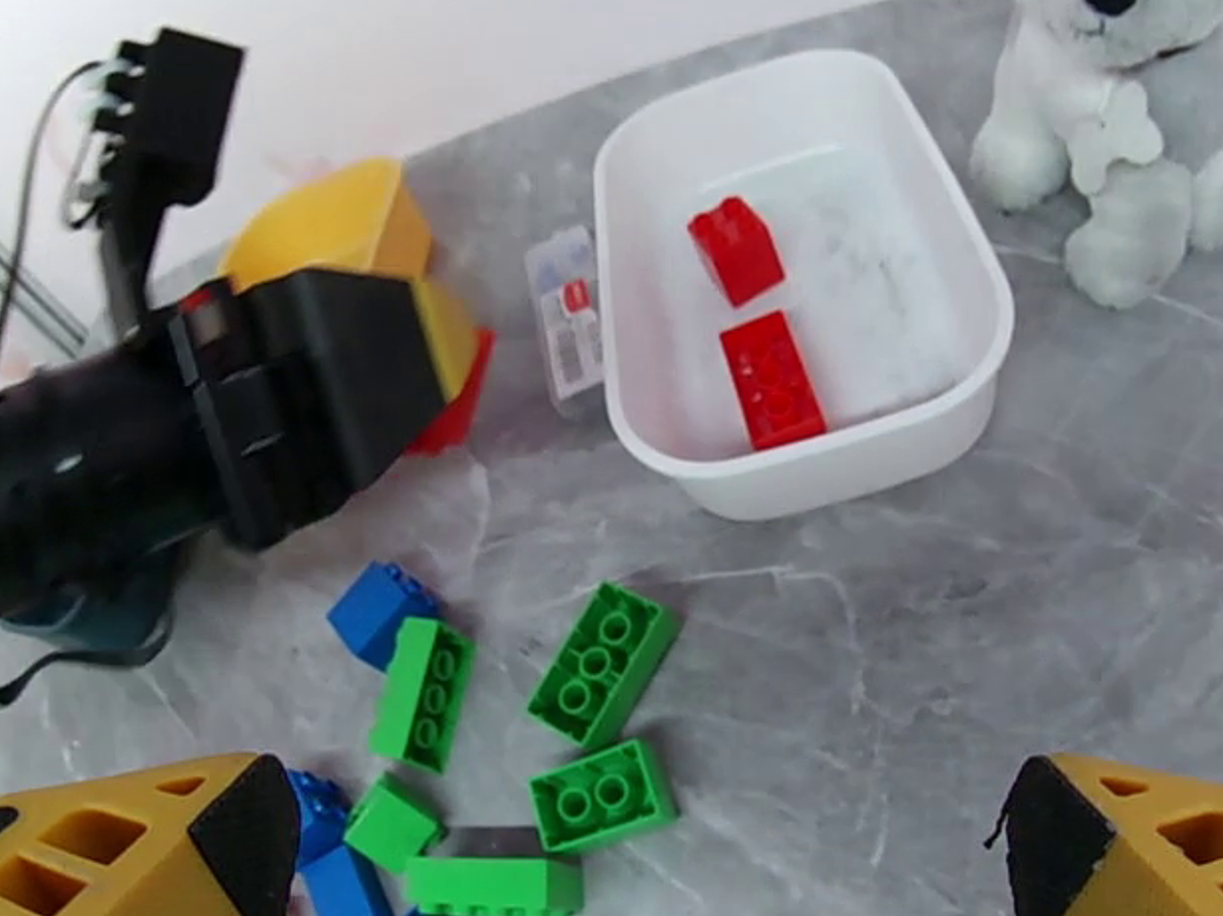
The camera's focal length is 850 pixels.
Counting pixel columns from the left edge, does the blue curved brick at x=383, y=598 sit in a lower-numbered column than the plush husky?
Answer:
yes
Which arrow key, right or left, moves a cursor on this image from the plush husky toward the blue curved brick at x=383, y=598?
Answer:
left
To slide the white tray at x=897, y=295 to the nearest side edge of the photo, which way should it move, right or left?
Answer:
right
